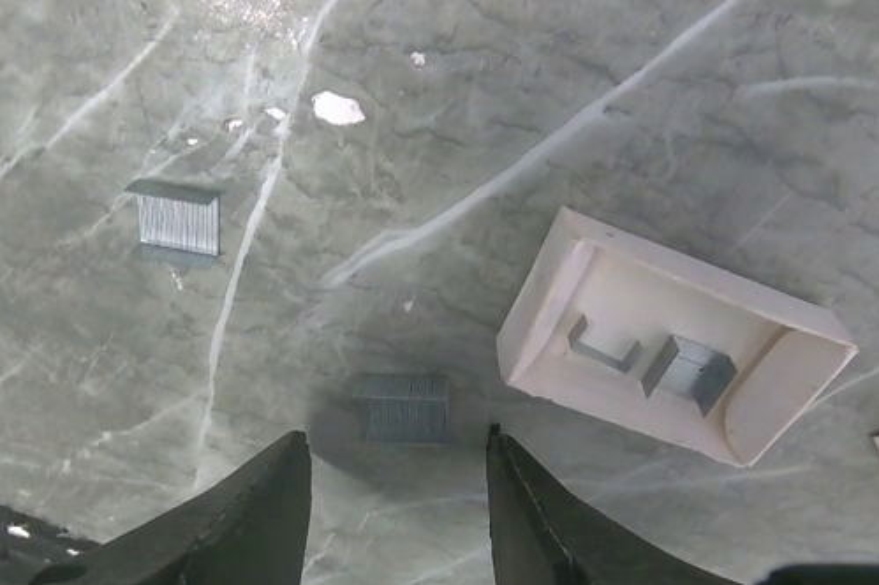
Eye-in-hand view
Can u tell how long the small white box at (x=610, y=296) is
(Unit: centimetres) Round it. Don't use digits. Five centimetres
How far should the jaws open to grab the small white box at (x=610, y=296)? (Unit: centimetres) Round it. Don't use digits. Three centimetres
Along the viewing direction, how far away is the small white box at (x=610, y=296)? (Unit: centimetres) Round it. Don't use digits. Thirteen centimetres
